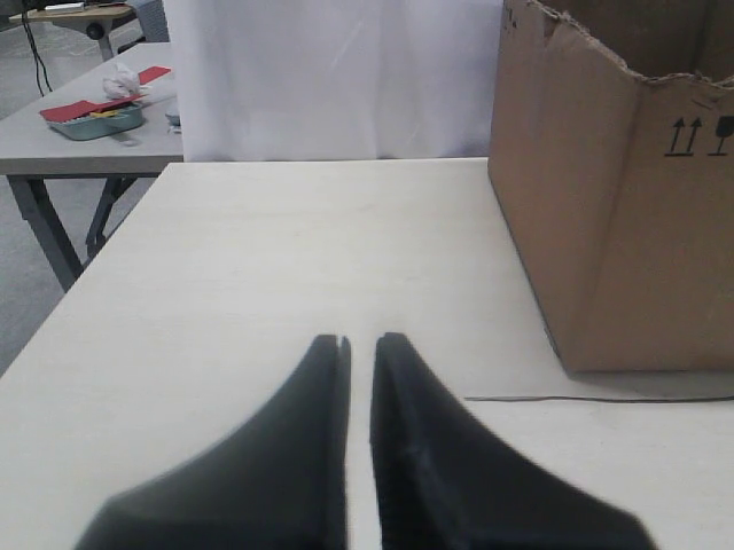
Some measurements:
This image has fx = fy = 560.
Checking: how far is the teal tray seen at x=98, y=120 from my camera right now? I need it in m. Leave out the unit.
0.886

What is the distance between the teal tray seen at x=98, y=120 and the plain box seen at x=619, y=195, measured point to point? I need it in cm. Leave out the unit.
83.1

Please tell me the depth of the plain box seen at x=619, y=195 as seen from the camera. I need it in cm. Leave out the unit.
27.9

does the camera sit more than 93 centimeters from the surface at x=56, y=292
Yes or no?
Yes

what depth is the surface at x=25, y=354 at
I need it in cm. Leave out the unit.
42.4

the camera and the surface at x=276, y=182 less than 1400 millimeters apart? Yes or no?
Yes

